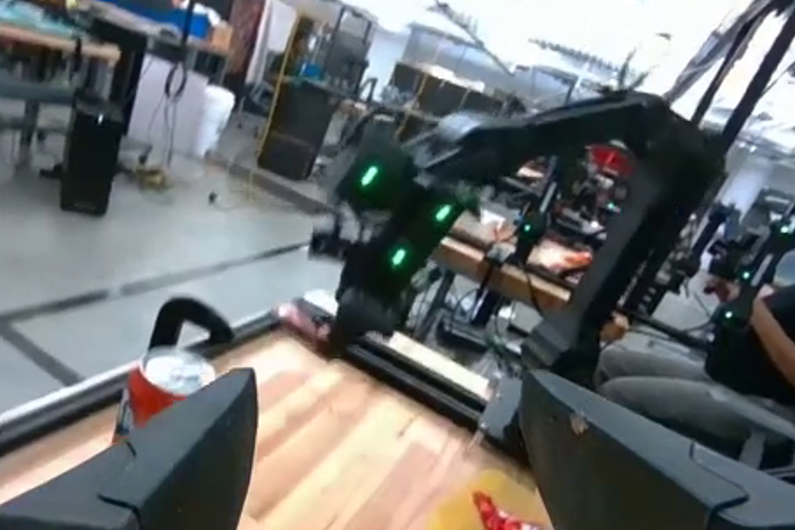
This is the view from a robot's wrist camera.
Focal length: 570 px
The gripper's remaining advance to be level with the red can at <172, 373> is 27 cm.
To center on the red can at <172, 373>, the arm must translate left.
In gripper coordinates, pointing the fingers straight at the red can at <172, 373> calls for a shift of 14 cm to the left and 13 cm down.
